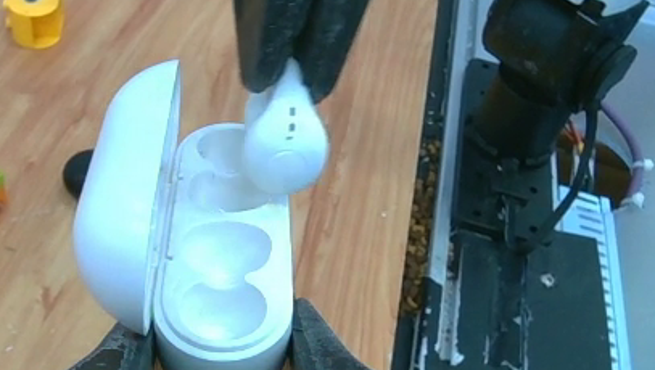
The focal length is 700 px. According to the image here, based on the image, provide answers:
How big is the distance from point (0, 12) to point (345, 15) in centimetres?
53.2

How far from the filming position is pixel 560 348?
1.461 feet

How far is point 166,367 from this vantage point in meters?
0.113

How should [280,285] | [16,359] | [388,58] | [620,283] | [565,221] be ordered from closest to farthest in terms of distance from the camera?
[280,285]
[16,359]
[620,283]
[565,221]
[388,58]

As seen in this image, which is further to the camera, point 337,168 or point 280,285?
point 337,168

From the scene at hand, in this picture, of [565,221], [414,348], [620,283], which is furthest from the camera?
[565,221]

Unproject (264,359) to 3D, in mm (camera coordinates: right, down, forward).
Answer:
(-10, 28, 112)

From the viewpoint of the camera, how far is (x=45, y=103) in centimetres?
49.7

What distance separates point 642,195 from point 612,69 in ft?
0.461

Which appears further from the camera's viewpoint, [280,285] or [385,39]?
[385,39]

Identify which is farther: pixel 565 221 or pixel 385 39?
pixel 385 39

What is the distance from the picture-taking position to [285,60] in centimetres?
12.3

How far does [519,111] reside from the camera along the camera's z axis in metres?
0.519

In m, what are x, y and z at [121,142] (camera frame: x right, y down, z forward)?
(-0.035, -0.007, 0.116)

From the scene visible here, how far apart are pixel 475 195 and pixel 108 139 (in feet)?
1.399

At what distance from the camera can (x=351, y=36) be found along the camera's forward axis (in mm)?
124

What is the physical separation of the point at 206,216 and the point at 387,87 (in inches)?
19.04

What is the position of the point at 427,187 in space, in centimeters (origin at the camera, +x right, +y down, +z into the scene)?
(7.2, 0.3, 54.1)

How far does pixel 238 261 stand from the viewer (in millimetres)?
123

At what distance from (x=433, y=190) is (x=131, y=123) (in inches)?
17.16

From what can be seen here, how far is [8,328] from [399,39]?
0.430 metres

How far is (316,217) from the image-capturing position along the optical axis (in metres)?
0.478

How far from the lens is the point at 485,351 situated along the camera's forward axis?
43.5 centimetres
